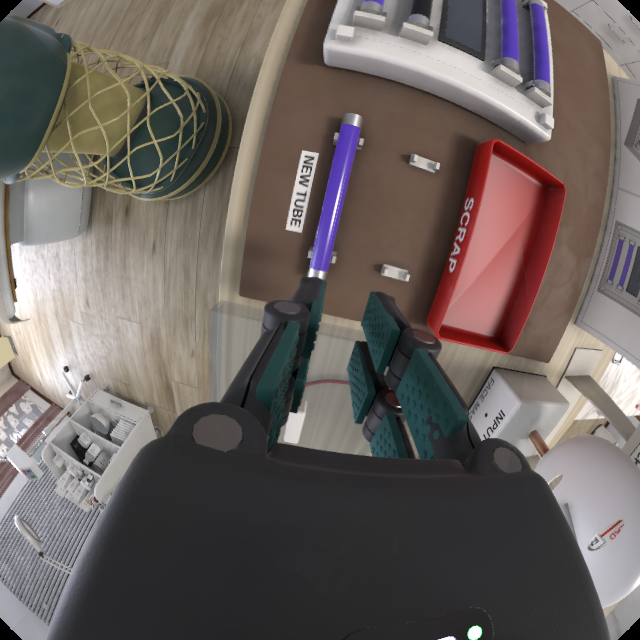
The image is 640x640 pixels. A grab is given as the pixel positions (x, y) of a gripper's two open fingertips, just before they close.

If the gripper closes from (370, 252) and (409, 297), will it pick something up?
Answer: Yes

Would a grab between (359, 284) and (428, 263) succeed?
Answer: Yes

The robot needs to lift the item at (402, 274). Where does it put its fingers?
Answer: [[381, 244], [406, 298]]

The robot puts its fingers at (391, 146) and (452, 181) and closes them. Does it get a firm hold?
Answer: Yes

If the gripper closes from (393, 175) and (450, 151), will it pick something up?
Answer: Yes

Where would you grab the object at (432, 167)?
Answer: [[397, 168], [446, 159]]

